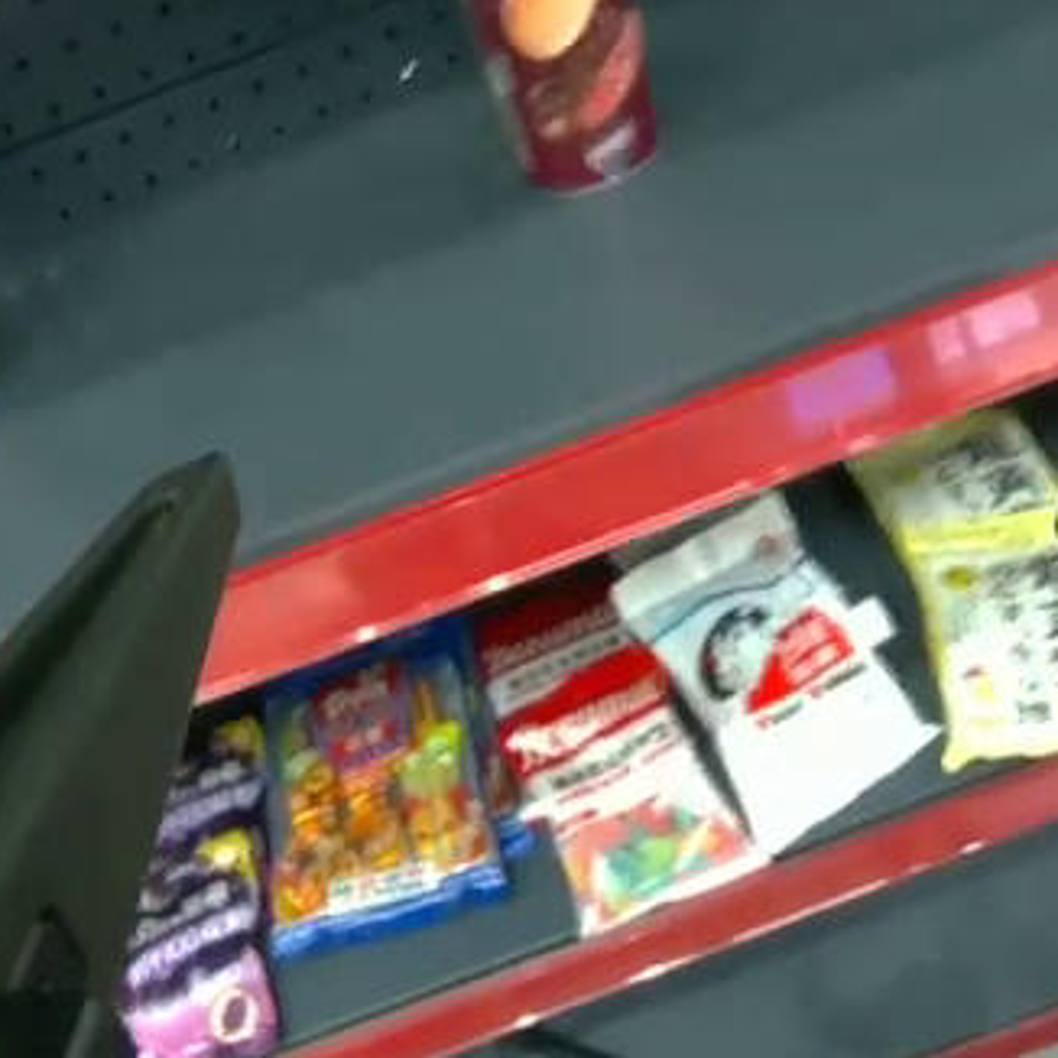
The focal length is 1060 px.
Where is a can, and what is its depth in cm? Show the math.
Pixel: (595, 89)
Edge pixels: (489, 77), (645, 31)
Size in the image = √((645 - 489)² + (77 - 31)²) = 163 px
True size ≈ 6.6 cm
Distance = focal length · true size / size in the image = 1060 · 6.6 / 163 = 42.9 cm
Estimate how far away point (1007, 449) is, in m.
0.81
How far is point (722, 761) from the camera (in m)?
0.71
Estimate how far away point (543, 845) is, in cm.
71.5
